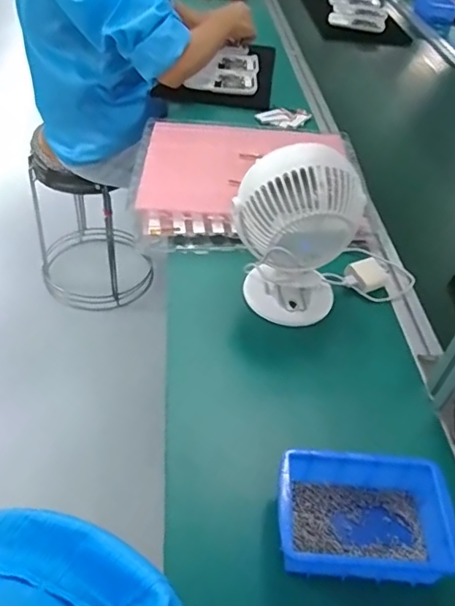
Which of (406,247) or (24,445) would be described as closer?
(24,445)

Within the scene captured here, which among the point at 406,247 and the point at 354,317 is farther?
the point at 406,247

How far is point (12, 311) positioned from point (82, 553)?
7.241 ft

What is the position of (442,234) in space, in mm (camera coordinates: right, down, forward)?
(969, -309, 2362)

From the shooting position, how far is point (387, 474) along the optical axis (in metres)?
0.495

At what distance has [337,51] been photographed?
80.37 inches

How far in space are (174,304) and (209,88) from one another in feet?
2.084

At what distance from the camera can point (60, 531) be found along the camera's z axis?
287mm

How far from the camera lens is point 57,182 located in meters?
1.369

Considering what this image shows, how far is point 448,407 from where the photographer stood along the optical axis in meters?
0.563

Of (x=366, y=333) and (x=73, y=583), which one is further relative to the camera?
(x=366, y=333)

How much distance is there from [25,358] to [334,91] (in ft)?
5.709

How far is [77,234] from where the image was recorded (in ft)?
5.947

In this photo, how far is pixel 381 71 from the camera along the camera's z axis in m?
1.998

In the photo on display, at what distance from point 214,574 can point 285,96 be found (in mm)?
1054

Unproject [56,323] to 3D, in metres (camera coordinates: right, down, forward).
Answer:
(-0.738, 0.086, 2.255)

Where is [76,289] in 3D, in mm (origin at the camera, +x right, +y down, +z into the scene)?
(-540, -49, 1863)

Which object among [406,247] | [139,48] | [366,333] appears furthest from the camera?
[406,247]

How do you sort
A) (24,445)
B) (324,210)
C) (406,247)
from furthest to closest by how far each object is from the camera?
(406,247), (24,445), (324,210)

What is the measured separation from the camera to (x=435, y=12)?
5.079 feet

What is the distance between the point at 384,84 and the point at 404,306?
163.1 cm

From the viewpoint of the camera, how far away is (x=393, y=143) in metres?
2.202

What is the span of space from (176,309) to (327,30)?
1203 millimetres
